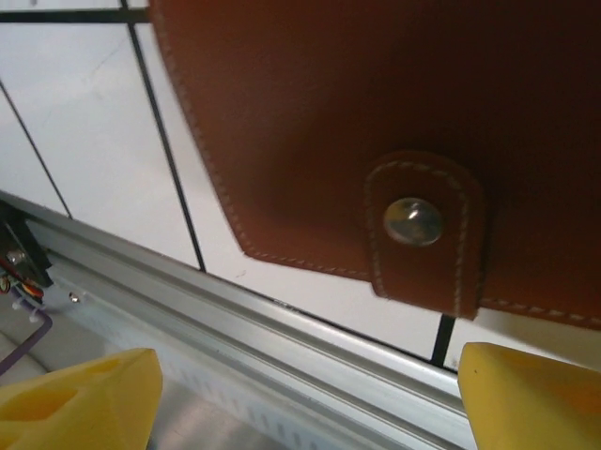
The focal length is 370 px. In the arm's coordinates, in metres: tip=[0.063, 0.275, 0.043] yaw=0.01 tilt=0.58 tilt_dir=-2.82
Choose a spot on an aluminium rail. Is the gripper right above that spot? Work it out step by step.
Aluminium rail: pixel (282, 337)
Where the gripper would land: (363, 285)
Gap right in the image ≈ -0.032 m
Gap up in the image ≈ -0.047 m
Image right, in the arm's axes = (cos(yaw), sin(yaw)) = (cos(0.01), sin(0.01)) = (1.000, 0.010)
Image up, in the arm's axes = (-sin(yaw), cos(yaw)) = (-0.010, 1.000)
Move = gap right * image right + gap up * image up = -0.032 * (1.000, 0.010) + (-0.047) * (-0.010, 1.000) = (-0.032, -0.047) m
Goal = tip + move = (0.063, 0.275) + (-0.032, -0.047) = (0.031, 0.228) m
Distance to move = sqrt((-0.032)^2 + (-0.047)^2) = 0.057 m
Lined up (within 0.02 m)? 0.057 >= 0.02, so no
